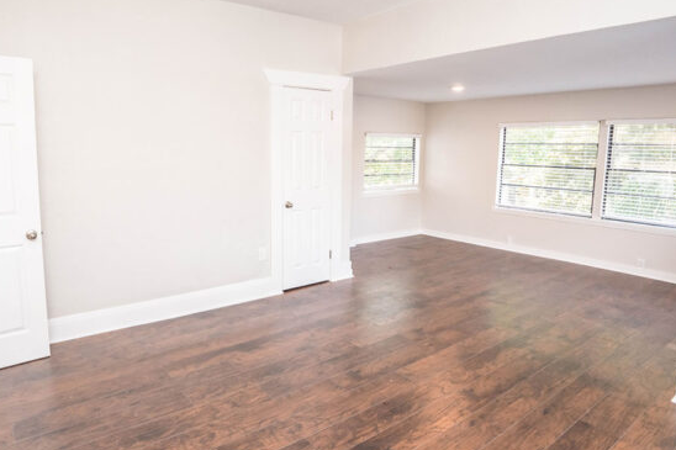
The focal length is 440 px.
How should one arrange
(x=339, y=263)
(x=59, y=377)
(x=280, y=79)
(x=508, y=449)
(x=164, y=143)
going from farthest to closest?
(x=339, y=263)
(x=280, y=79)
(x=164, y=143)
(x=59, y=377)
(x=508, y=449)

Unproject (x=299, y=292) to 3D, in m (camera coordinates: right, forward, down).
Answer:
(-0.42, 4.54, 0.69)

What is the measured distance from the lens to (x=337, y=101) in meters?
4.69

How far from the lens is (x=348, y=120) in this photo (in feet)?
15.9

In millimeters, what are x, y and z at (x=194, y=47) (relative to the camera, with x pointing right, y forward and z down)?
(-1237, 3561, -1523)

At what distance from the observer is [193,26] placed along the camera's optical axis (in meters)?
3.53

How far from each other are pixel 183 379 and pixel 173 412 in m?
0.36

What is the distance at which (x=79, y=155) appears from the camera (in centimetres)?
312

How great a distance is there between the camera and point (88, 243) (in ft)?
10.7

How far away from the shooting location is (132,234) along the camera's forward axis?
346 centimetres

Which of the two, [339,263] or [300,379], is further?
[339,263]

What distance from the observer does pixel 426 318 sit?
3959 mm

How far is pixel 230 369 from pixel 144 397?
569 millimetres

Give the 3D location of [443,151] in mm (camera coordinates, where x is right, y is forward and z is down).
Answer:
(1767, 7617, -1284)

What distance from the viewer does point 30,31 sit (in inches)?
110

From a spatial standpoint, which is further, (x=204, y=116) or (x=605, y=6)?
(x=204, y=116)

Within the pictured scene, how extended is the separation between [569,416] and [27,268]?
348 centimetres

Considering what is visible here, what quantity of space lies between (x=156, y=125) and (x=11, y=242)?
1354 millimetres

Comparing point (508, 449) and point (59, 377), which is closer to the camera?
point (508, 449)

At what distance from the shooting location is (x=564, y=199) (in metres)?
6.45

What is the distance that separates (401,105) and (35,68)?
547 centimetres

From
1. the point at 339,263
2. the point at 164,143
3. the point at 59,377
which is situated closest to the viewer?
the point at 59,377

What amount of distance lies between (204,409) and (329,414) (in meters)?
0.72
